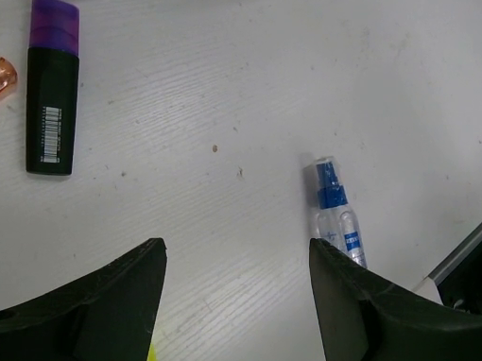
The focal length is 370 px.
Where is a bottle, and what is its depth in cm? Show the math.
Position in the image: (335, 219)
Edges: (317, 219), (352, 210)
Apparent size = sqrt((352 - 317)**2 + (219 - 210)**2) = 36 px
Actual size ~ 3.0 cm
Distance from the camera = focal length * actual size / apparent size = 370 * 3.0 / 36 = 30.8 cm
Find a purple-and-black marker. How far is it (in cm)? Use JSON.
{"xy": [52, 87], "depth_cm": 21.5}
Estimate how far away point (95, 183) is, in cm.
23.4
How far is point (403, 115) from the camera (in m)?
0.389
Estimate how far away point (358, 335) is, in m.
0.080
